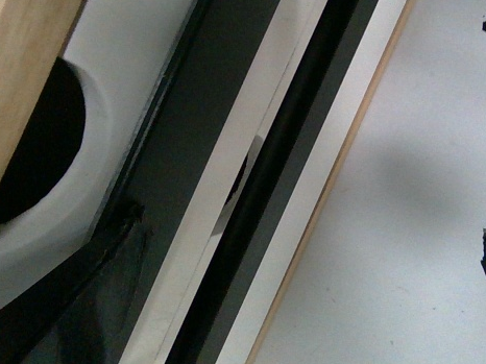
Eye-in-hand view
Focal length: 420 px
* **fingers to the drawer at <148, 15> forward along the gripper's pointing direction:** 8 mm
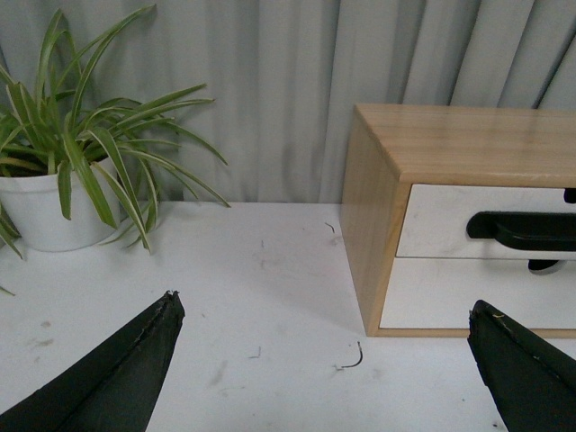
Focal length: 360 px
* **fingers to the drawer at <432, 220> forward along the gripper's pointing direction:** 214 mm
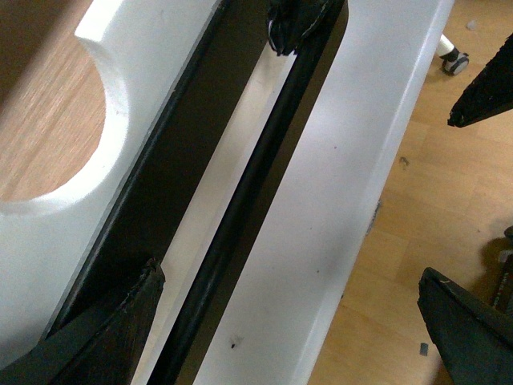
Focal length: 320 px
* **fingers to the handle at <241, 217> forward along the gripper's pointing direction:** 6 mm
